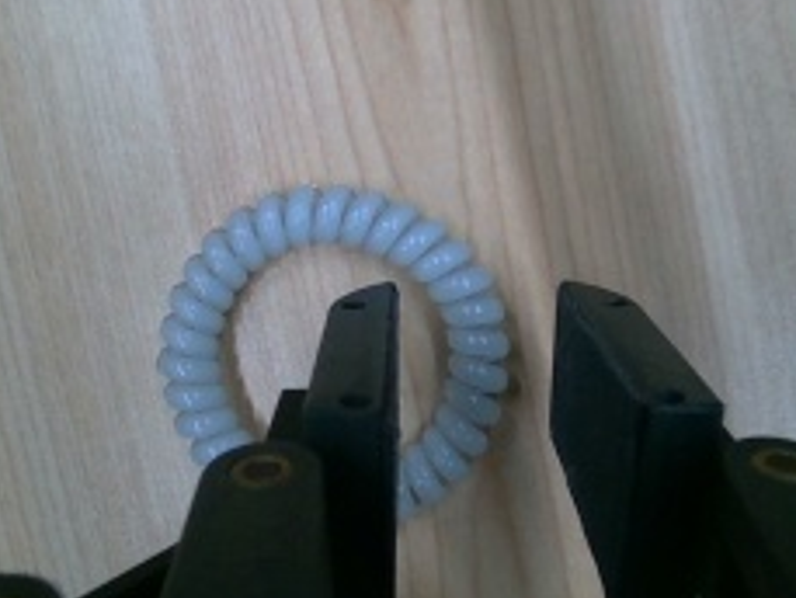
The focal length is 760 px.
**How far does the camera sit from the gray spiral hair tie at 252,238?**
~11.7 centimeters

